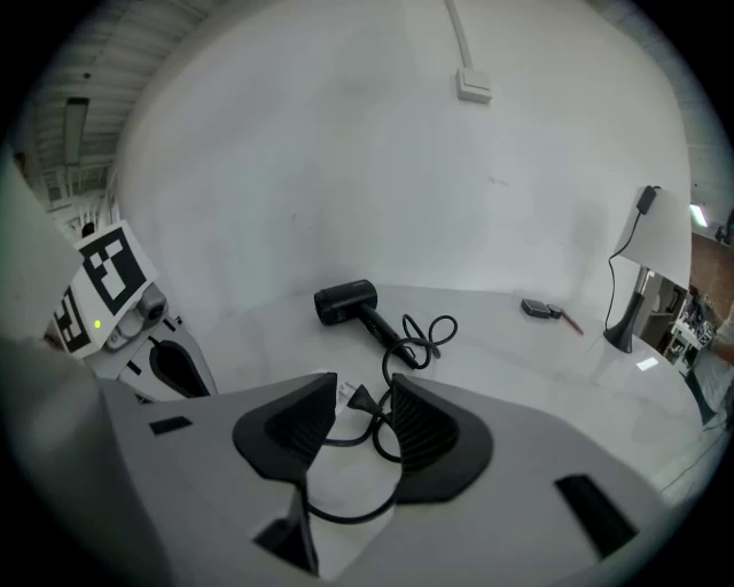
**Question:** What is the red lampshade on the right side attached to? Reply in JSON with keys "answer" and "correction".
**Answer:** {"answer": "a lamp with a dark base", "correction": "the lampshade is white, not red"}

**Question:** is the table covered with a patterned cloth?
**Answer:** No, it's a bare white surface

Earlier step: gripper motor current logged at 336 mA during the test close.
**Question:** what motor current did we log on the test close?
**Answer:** The logged motor current was 336 mA.

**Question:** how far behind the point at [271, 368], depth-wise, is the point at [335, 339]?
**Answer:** Approx. 6.4 cm

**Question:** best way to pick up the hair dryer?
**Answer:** Grip the handle, watch the loose cord

